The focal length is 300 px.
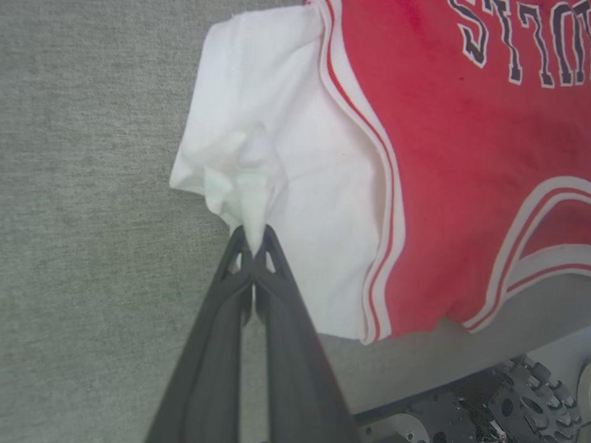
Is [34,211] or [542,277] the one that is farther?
[542,277]

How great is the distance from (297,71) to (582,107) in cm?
22.0

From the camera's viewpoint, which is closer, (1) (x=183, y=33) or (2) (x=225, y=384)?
(2) (x=225, y=384)

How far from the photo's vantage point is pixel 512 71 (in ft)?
0.63

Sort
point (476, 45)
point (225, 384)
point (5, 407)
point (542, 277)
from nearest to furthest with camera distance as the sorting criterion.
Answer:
point (225, 384)
point (5, 407)
point (476, 45)
point (542, 277)

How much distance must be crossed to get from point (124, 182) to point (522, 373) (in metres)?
0.44

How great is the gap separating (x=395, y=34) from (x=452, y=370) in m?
0.20

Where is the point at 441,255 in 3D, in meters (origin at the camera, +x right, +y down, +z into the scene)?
(0.076, 0.017, 0.165)

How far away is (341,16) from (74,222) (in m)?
0.15

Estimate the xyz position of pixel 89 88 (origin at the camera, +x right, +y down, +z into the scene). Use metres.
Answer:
(-0.082, -0.053, 0.109)

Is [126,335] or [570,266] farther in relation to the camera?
[570,266]

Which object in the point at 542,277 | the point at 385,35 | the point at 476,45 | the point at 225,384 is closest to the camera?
the point at 225,384

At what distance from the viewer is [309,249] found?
0.14 metres

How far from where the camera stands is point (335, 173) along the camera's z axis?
0.15m

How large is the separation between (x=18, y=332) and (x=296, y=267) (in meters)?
0.12

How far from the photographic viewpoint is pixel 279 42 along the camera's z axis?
0.13 meters

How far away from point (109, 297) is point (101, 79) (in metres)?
0.09

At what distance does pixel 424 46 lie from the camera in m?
0.17

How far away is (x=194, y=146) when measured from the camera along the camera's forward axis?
0.12m

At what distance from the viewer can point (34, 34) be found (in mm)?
102

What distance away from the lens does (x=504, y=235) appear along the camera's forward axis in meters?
0.18

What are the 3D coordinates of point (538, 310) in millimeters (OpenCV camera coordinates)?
(165, 61, 216)

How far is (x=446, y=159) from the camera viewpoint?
0.17 meters
